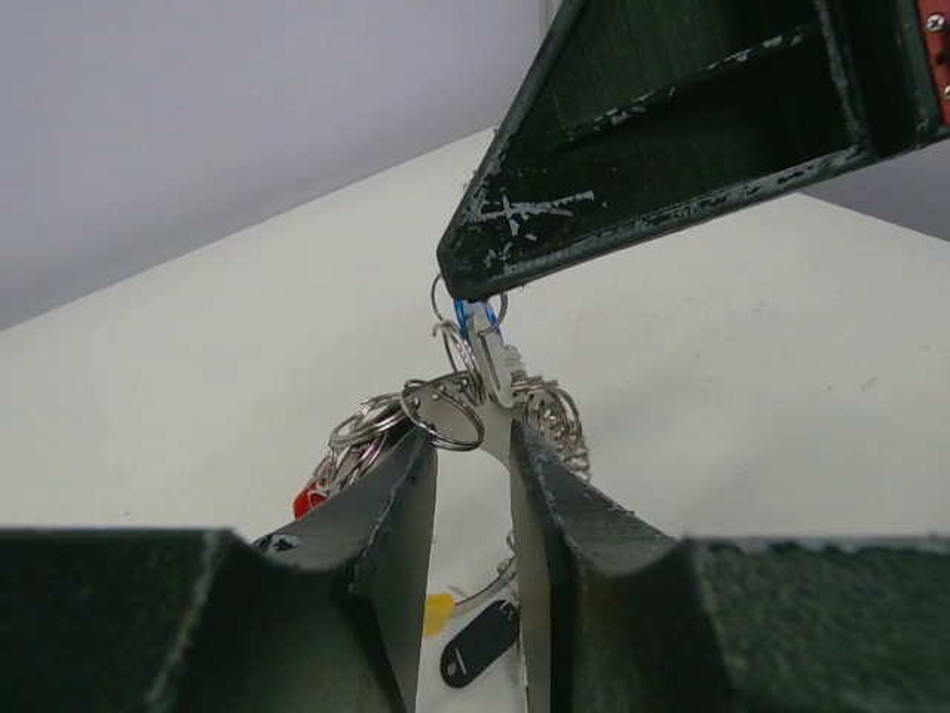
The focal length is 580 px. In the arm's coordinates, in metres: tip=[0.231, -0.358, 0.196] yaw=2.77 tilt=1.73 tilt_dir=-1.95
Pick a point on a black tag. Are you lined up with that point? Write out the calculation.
Black tag: pixel (493, 630)
Going straight down, the gripper lands at: (503, 691)
Offset right in the image ≈ -0.004 m
Offset up in the image ≈ 0.026 m
Image right, in the arm's axes = (cos(yaw), sin(yaw)) = (cos(2.77), sin(2.77)) = (-0.932, 0.363)
Image up, in the arm's axes = (-sin(yaw), cos(yaw)) = (-0.363, -0.932)
Move = offset right · image right + offset up · image up = -0.004 · (-0.932, 0.363) + 0.026 · (-0.363, -0.932) = (-0.006, -0.026) m
Target = tip + move = (0.231, -0.358) + (-0.006, -0.026) = (0.225, -0.384) m
Length of the move = √((-0.006)² + (-0.026)²) = 0.027 m
Lined up (within 0.02 m)? 0.027 ≥ 0.02, so no
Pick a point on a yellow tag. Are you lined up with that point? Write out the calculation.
Yellow tag: pixel (440, 605)
Going straight down, the gripper lands at: (503, 691)
Offset right in the image ≈ -0.031 m
Offset up in the image ≈ 0.037 m
Image right, in the arm's axes = (cos(yaw), sin(yaw)) = (cos(2.77), sin(2.77)) = (-0.932, 0.363)
Image up, in the arm's axes = (-sin(yaw), cos(yaw)) = (-0.363, -0.932)
Move = offset right · image right + offset up · image up = -0.031 · (-0.932, 0.363) + 0.037 · (-0.363, -0.932) = (0.015, -0.046) m
Target = tip + move = (0.231, -0.358) + (0.015, -0.046) = (0.246, -0.404) m
Length of the move = √(0.015² + (-0.046)²) = 0.048 m
Lined up (within 0.02 m)? 0.048 ≥ 0.02, so no
